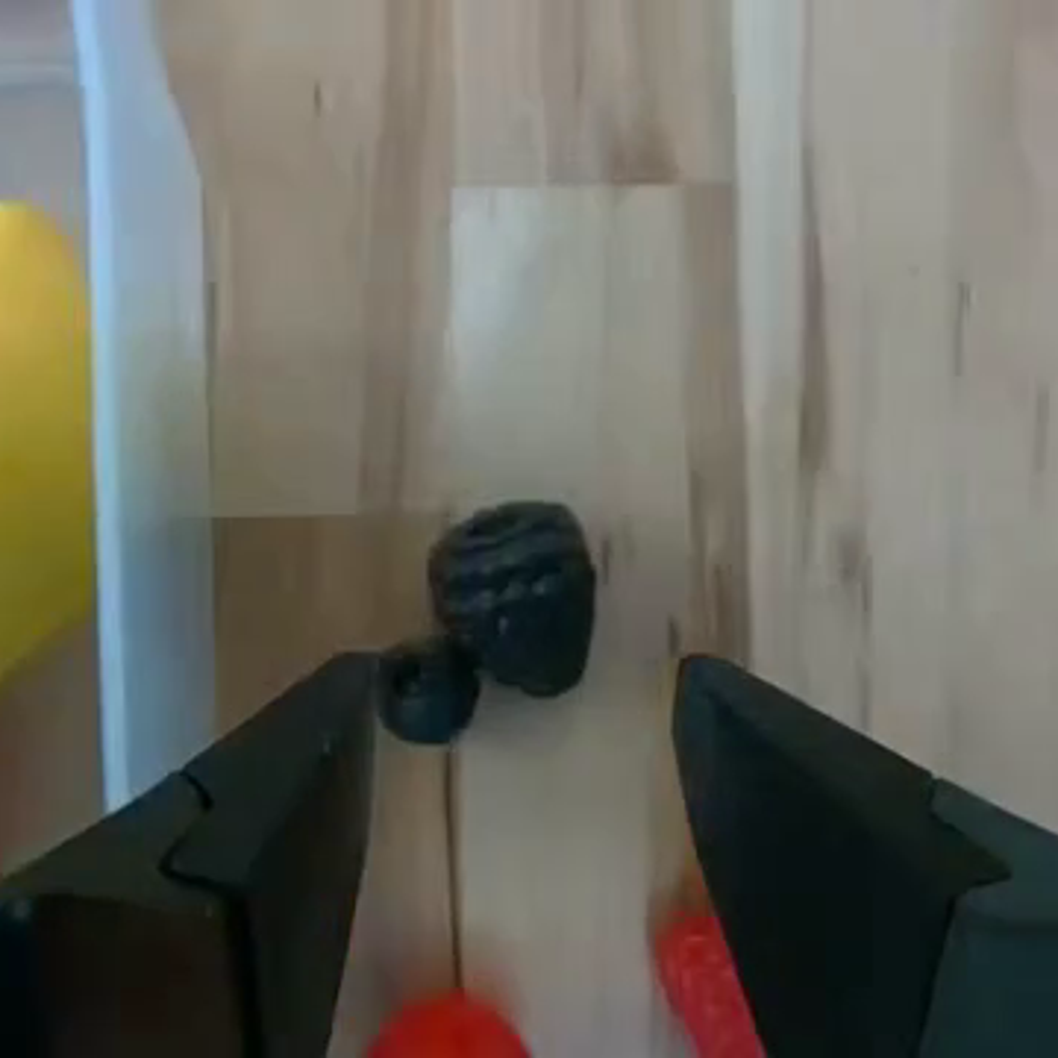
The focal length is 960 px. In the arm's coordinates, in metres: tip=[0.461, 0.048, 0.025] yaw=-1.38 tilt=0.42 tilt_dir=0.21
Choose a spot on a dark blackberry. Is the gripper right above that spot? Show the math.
Dark blackberry: at (512, 592)
Going straight down, the gripper lands at: (534, 692)
Error right in the picture: about -0.003 m
Error up in the picture: about 0.013 m
Picture right, in the arm's axes = (cos(yaw), sin(yaw)) = (cos(-1.38), sin(-1.38)) = (0.190, -0.982)
Picture up, in the arm's axes = (-sin(yaw), cos(yaw)) = (0.982, 0.190)
Move = error right * picture right + error up * picture up = -0.003 * (0.190, -0.982) + 0.013 * (0.982, 0.190) = (0.012, 0.005) m
New position = tip + move = (0.461, 0.048) + (0.012, 0.005) = (0.473, 0.053) m
Length of the move = sqrt(0.012^2 + 0.005^2) = 0.013 m
Lined up (within 0.02 m)? 0.013 < 0.02, so yes
